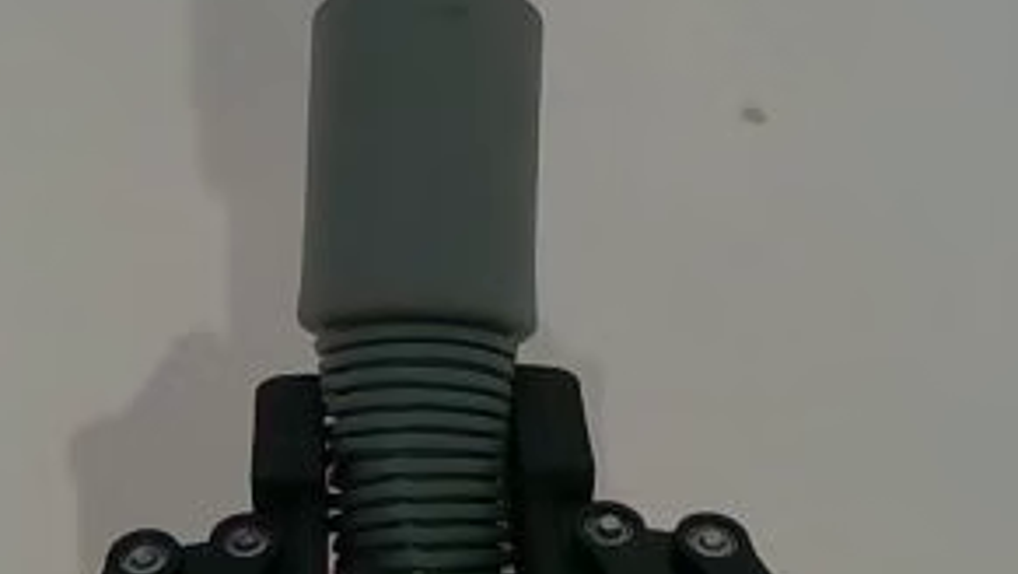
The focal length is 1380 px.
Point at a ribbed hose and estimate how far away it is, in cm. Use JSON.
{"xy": [414, 390], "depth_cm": 15.9}
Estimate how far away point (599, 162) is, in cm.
28.7
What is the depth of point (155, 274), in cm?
25.3
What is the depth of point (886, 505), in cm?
27.6
